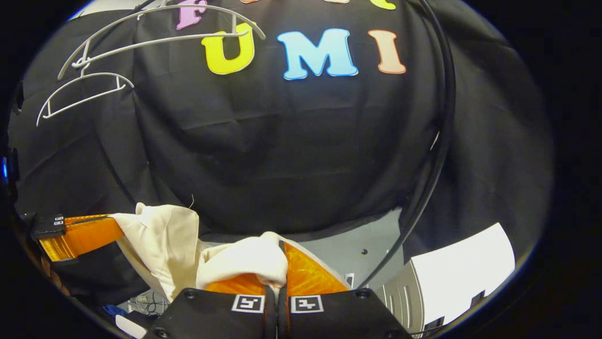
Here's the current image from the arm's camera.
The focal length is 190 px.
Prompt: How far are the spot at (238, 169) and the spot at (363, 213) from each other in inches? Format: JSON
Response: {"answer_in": 36.6}

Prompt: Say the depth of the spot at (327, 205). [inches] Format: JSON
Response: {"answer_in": 43.7}

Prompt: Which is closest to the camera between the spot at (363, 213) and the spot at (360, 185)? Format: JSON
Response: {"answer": "spot at (360, 185)"}

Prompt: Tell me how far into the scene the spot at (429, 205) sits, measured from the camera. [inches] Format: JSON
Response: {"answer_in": 39.1}

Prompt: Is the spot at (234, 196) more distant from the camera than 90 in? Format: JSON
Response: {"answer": false}

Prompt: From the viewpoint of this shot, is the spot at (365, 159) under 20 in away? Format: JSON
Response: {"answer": false}

